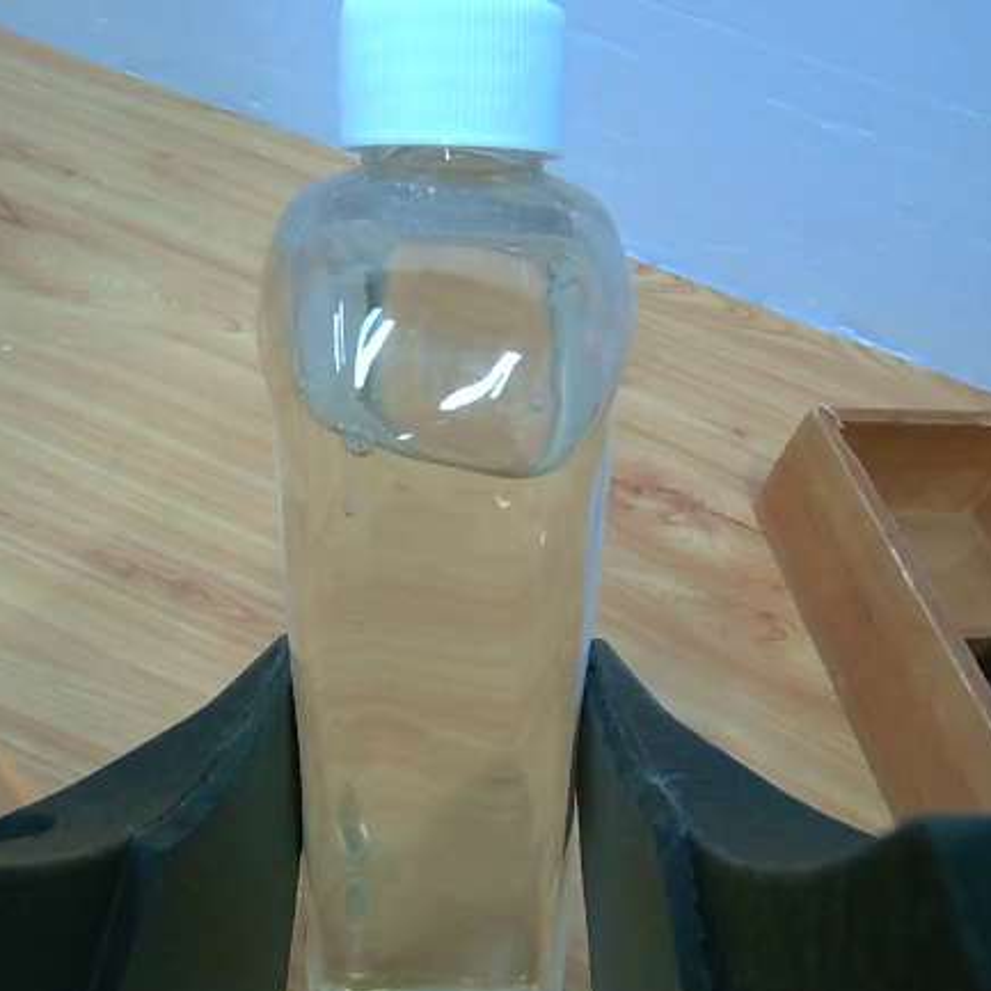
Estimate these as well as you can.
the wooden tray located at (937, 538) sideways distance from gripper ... Right 17.1 cm
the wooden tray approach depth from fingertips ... 12.9 cm
